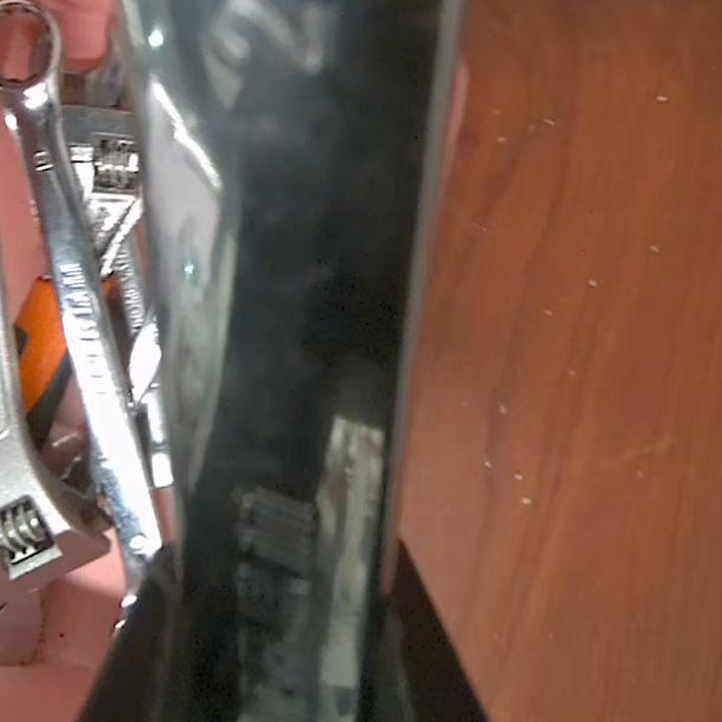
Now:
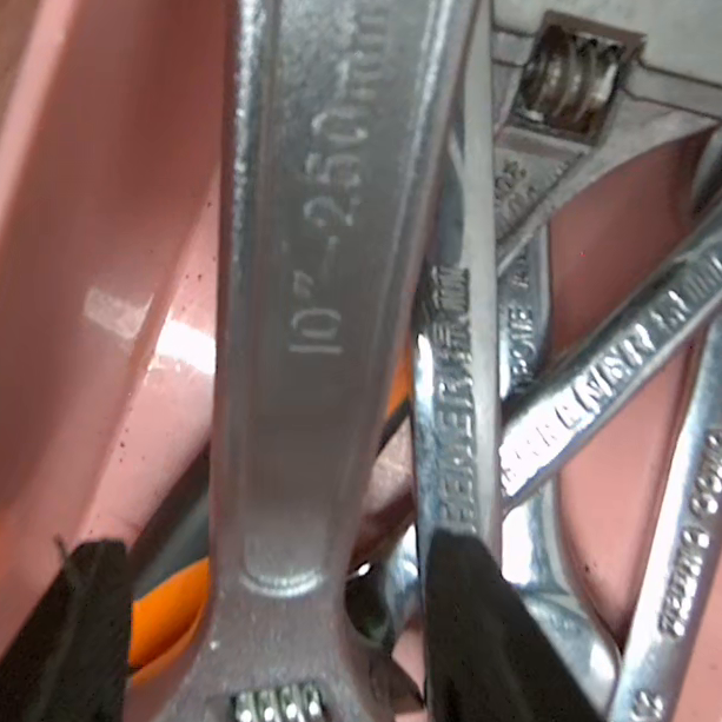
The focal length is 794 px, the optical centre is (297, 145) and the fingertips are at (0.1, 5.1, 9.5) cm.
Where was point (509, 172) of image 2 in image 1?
[100, 215]
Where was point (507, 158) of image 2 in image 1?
[98, 208]
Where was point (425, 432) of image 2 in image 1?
[77, 366]
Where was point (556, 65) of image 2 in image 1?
[108, 157]
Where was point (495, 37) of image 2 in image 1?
[70, 151]
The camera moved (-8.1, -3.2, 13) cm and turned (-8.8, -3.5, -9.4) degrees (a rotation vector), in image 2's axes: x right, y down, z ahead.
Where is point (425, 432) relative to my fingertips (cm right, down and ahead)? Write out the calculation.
Match in image 1: (77, 366)
Lens distortion: small
With the camera's turn undone = (77, 366) rotated by (8.8, 3.5, 9.4) degrees = (112, 204)
Parallax in x = 112 - 425 = -313 px
Pixels from centre = 112 - 297 = -185 px
Depth = (focal length * move right - pixels from centre * move ahead) / parallax = (794 * (-8.1) - (-185) * 13) / (-313) = (-6431.4 - (-2405)) / (-313) = -4026.4 / (-313) = 12.9 cm
Right of the camera ≈ 2.1 cm
Down from the camera ≈ 4.4 cm
Offset = (right, down, depth) - fingertips = (2.1, 4.4, 12.9) - (0.1, 5.1, 9.5) = (2.0, -0.7, 3.4) cm
Between the fingers? no
